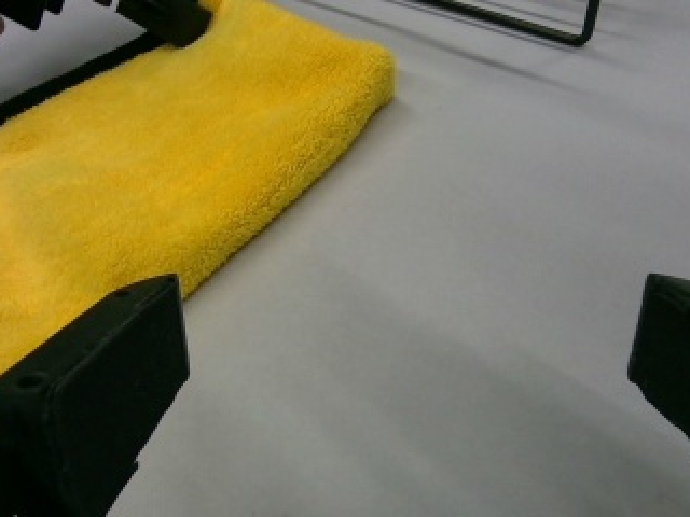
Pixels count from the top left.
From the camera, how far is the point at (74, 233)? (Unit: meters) Roughly 0.175 meters from the viewpoint.
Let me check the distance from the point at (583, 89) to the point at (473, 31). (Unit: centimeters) Around 6.4 centimeters.
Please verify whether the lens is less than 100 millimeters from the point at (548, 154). No
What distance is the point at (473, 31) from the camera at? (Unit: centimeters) Close to 21.9 centimeters.
